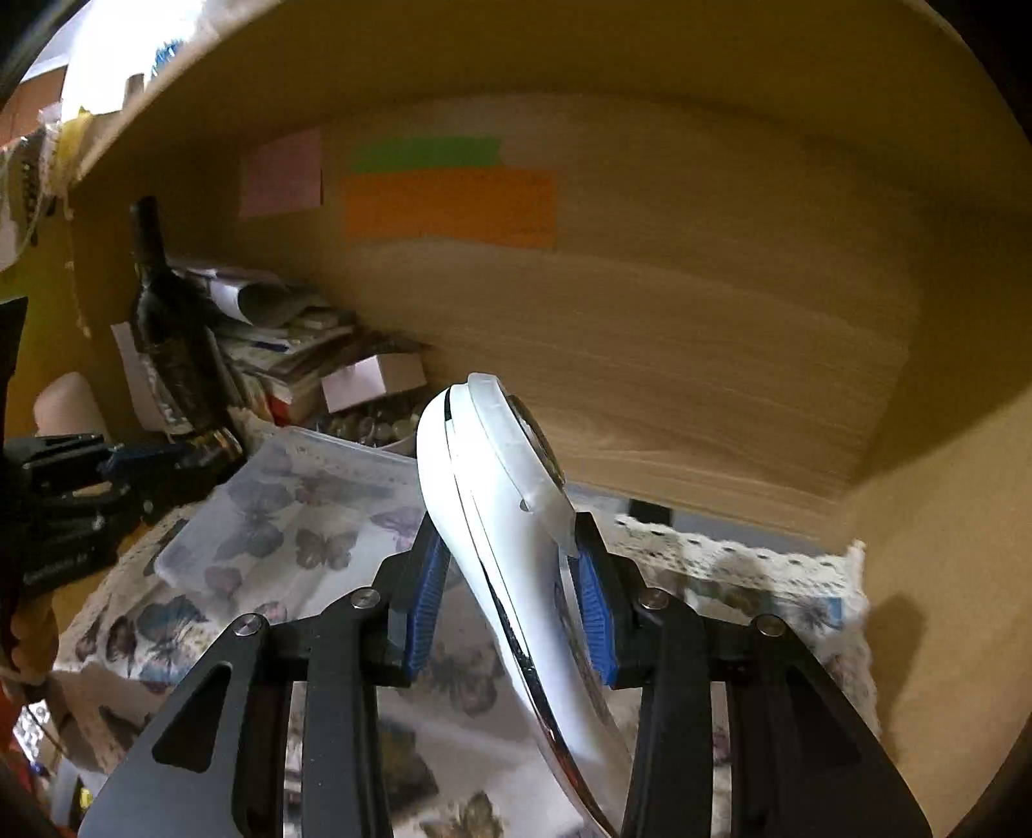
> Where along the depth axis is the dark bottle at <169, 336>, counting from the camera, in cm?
Roughly 24.0 cm.
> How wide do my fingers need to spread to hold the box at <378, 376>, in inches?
Around 1.4 in across.
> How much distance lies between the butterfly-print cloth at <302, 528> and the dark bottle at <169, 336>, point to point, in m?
0.204 m
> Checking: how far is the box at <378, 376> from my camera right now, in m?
0.315 m from the camera.
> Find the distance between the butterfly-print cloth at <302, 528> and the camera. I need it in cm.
The depth is 29.3 cm.
